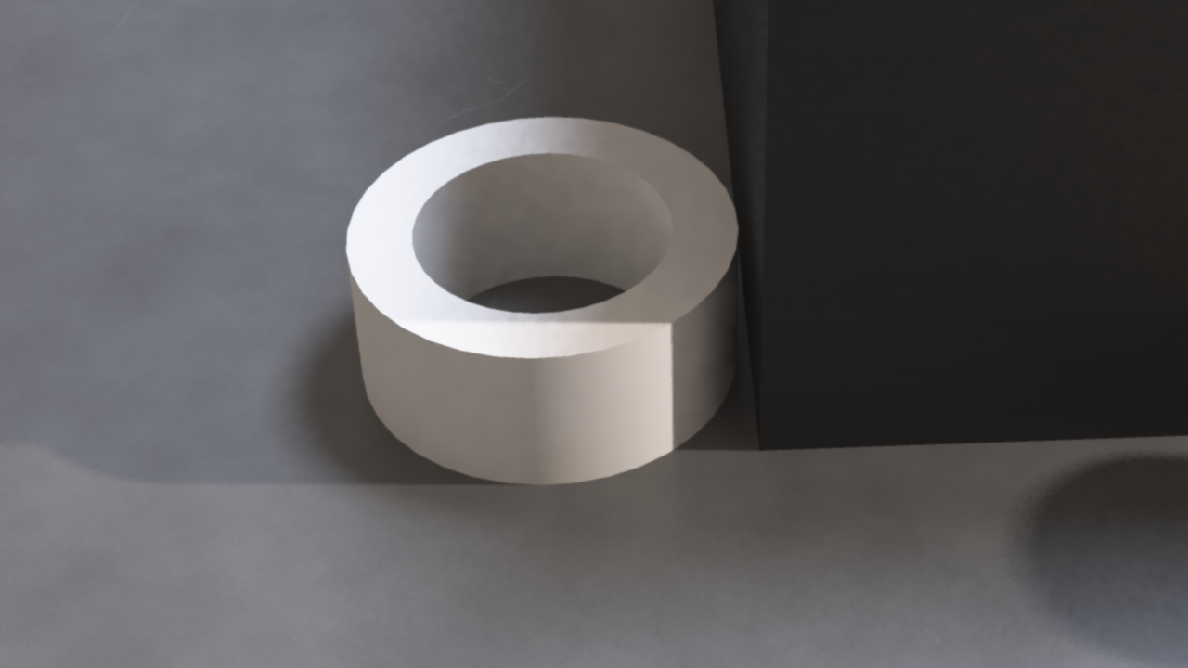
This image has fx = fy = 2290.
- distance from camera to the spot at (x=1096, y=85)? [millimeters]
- about 582 mm
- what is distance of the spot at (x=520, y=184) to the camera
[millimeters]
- about 703 mm
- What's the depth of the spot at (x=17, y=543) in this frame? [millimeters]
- about 644 mm
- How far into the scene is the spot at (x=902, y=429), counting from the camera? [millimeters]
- about 658 mm
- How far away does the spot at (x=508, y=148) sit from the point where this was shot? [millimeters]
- about 698 mm
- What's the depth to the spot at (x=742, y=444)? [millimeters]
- about 665 mm
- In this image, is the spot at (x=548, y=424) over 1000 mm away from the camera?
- no
